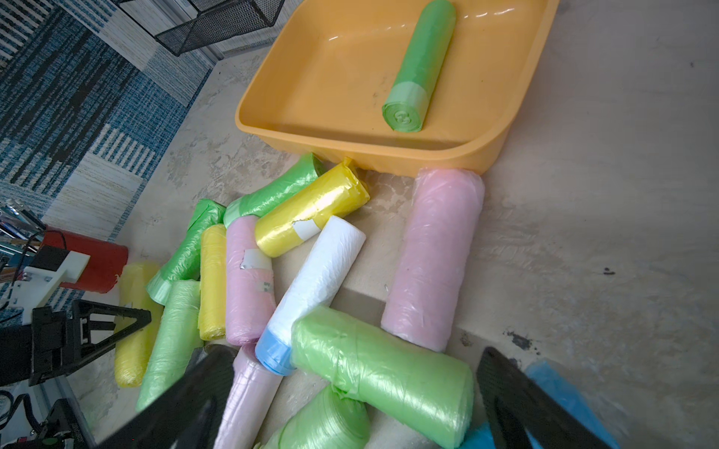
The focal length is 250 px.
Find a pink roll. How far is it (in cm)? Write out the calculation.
Location: (431, 256)
Opposite edges: (401, 248), (465, 264)
Apparent size = sqrt((465 - 401)^2 + (264 - 248)^2) = 66 px
Physical size: about 5.3 cm
Distance = focal length * physical size / apparent size = 250 * 5.3 / 66 = 20.1 cm
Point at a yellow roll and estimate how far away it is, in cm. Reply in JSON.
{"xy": [136, 280], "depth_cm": 38.5}
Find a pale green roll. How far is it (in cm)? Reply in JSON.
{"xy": [381, 373], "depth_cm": 17.9}
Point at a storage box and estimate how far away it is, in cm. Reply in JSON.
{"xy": [330, 78], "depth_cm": 39.6}
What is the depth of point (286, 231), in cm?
28.2
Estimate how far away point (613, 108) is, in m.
0.215
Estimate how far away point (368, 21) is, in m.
0.376
